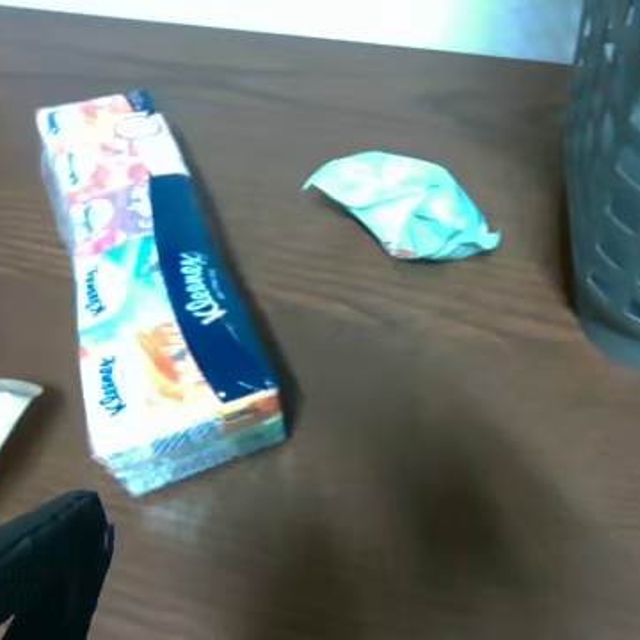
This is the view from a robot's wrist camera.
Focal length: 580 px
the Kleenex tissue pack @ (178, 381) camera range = 23.6 centimeters
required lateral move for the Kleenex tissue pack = Left
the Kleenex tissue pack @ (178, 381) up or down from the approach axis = Down
